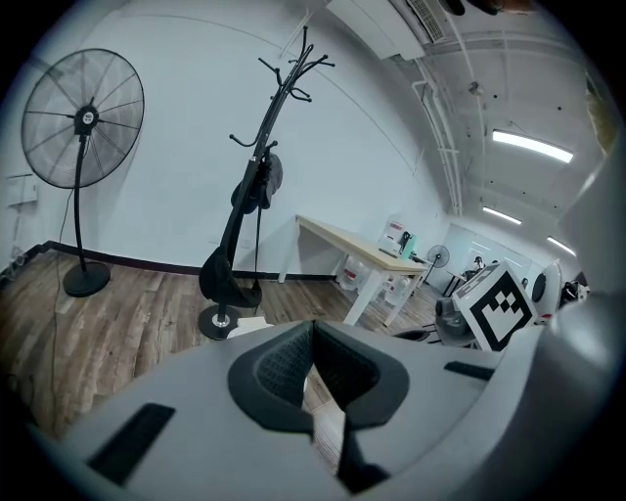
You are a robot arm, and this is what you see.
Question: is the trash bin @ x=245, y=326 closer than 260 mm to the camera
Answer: No

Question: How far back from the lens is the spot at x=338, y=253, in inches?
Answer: 81.0 in

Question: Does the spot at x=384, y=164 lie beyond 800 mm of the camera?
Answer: Yes

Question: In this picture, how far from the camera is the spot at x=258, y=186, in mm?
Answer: 675 mm

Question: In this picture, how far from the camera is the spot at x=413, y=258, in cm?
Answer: 306.8 cm

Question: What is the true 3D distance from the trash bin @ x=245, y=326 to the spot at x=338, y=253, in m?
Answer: 1.705 m

